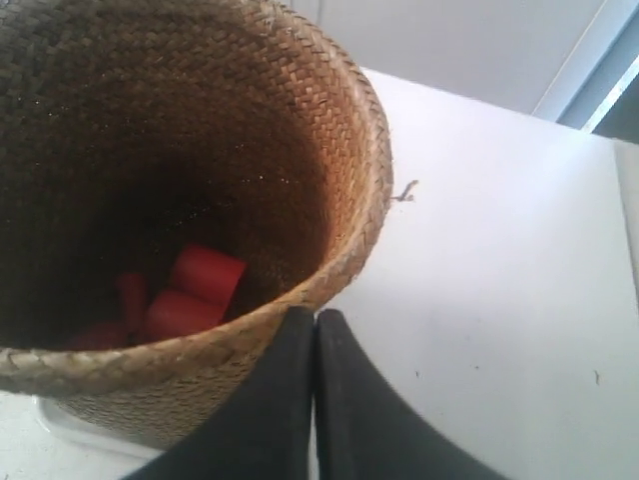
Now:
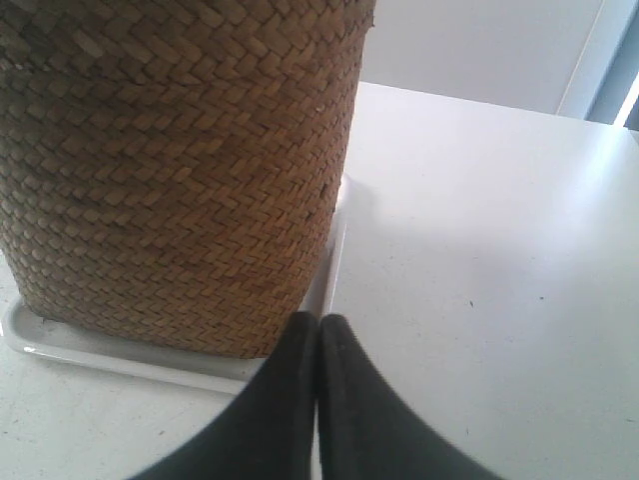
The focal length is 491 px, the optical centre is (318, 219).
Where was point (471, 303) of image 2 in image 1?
[417, 373]
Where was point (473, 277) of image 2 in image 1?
[424, 344]
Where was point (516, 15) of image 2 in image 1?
out of view
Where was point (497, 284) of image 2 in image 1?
[443, 352]
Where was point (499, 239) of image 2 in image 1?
[454, 298]
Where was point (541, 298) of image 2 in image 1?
[477, 368]
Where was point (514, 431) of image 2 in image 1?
out of view
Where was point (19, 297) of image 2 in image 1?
hidden
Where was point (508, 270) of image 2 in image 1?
[455, 336]
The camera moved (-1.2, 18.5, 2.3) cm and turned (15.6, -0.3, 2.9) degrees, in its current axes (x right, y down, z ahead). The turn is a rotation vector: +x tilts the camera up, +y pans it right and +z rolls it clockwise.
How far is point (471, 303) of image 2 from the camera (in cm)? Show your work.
Same point in image 1: (417, 373)
Lens distortion: small
Corrected for the turn = (417, 373) rotated by (-15.6, 0.3, -2.9) degrees = (446, 532)
Shift in y = 532 - 303 = 229 px
Pixels from centre = 532 - 219 = 313 px
Depth = (focal length * move down - pixels from centre * move ahead) / shift = (491 * 18.5 - 313 * 2.3) / 229 = (9083.5 - 719.9) / 229 = 8363.6 / 229 = 36.5 cm
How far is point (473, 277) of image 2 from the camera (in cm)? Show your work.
Same point in image 1: (424, 344)
Lens distortion: small
Corrected for the turn = (424, 344) rotated by (-15.6, 0.3, -2.9) degrees = (450, 495)
Shift in y = 495 - 277 = 218 px
Pixels from centre = 495 - 219 = 276 px
Depth = (focal length * move down - pixels from centre * move ahead) / shift = (491 * 18.5 - 276 * 2.3) / 218 = (9083.5 - 634.8) / 218 = 8448.7 / 218 = 38.8 cm
